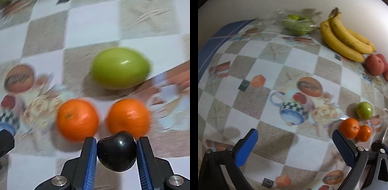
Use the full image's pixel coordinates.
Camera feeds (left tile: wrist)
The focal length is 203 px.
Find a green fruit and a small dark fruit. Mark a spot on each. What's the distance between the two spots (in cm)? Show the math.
Green fruit: pixel (120, 68), depth ~ 17.0 cm
Small dark fruit: pixel (117, 155), depth ~ 11.7 cm
Gap in the image plane ~ 5.8 cm
Depth gap = 17.0 - 11.7 = 5.3 cm
Total distance = sqrt(gap in the image plane**2 + depth gap**2) = sqrt(5.8**2 + 5.3**2) = 7.9 cm
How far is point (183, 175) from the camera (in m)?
0.15
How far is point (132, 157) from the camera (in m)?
0.12
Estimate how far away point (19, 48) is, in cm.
25.3
